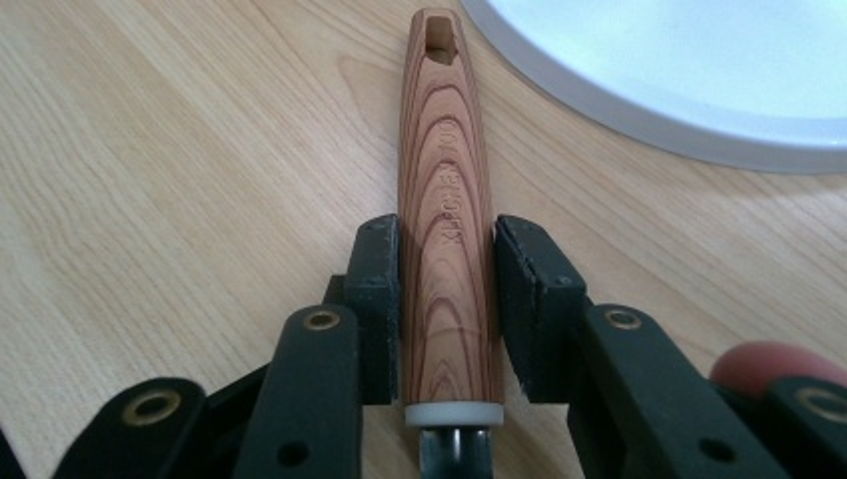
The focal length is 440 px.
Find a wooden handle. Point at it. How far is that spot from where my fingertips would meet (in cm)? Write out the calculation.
Where the fingertips would meet: at (456, 264), depth ≈ 11.2 cm
Wooden handle: at (450, 350), depth ≈ 7.9 cm
Ahead = object depth − fingertip depth = 7.9 − 11.2 = -3.3 cm
Right of the fingertips ≈ -0.4 cm
Down from the fingertips ≈ 1.4 cm
Distance = √(ahead² + right² + down²) = √((-3.3)² + (-0.4)² + 1.4²) = 3.6 cm
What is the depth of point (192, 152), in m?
0.128
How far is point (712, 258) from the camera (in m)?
0.117
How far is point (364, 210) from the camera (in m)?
0.121
